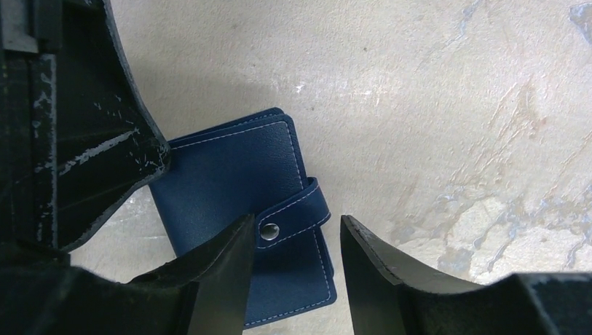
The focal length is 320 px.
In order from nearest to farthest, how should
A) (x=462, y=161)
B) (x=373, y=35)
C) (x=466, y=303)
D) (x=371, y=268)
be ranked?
(x=466, y=303) < (x=371, y=268) < (x=373, y=35) < (x=462, y=161)

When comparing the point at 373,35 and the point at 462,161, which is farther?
the point at 462,161

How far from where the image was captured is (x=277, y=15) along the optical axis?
0.159m

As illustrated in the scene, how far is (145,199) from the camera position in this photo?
0.167 meters

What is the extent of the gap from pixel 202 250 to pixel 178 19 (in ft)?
0.376

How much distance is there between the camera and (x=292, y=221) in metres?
0.155

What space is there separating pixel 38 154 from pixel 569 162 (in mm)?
268

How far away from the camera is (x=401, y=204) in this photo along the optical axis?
0.189 meters

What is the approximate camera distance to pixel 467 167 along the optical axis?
0.624ft

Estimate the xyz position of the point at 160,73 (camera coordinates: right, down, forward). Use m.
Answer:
(-0.066, -0.046, 0.156)

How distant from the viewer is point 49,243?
0.240 feet

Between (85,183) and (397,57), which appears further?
(397,57)

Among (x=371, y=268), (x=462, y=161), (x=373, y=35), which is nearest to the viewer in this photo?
(x=371, y=268)

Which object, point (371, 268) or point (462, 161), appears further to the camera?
point (462, 161)

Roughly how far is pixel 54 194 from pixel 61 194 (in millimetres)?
23

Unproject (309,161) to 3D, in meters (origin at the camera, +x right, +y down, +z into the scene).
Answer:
(0.008, -0.003, 0.175)

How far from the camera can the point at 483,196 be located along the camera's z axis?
196 millimetres

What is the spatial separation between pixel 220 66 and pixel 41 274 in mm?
140

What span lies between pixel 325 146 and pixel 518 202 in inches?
5.31

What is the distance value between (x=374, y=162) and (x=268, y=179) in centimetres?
6.5

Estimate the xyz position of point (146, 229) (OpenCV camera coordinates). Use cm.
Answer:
(-8.0, 3.3, 16.9)

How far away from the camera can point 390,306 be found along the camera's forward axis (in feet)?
0.214

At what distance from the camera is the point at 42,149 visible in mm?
66
